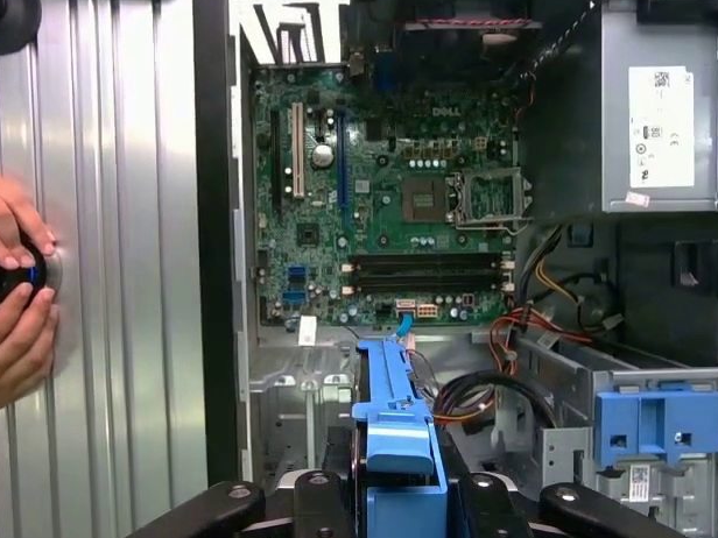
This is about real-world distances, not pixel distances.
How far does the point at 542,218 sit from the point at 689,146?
0.118m

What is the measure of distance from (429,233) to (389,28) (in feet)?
0.601

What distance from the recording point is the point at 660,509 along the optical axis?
0.303 metres

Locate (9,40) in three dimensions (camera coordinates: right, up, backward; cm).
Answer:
(-33.1, 21.7, -43.5)

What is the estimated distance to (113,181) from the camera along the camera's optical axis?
1.463 ft

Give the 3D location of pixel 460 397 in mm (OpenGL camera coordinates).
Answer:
(91, -115, -409)

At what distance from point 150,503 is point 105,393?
0.397ft

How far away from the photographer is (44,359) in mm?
431

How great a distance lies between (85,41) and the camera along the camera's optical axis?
0.440 metres

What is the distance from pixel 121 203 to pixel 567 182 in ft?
1.316

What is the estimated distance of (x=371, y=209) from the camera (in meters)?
0.436

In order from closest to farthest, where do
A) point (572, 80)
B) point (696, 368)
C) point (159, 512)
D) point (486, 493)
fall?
1. point (486, 493)
2. point (696, 368)
3. point (572, 80)
4. point (159, 512)

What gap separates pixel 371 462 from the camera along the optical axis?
11.9cm

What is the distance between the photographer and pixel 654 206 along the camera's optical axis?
30.0 centimetres

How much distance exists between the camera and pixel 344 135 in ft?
1.404

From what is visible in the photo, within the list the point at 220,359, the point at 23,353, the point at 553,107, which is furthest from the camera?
the point at 23,353

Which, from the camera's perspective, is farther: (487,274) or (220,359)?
(487,274)

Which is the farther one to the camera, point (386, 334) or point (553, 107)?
point (386, 334)

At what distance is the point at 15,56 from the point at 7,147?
8.7cm

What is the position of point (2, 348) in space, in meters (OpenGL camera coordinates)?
(-0.316, -0.071, -0.404)

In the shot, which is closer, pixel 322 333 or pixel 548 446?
pixel 548 446

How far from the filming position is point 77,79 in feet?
1.449

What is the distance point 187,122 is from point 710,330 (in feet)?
1.540
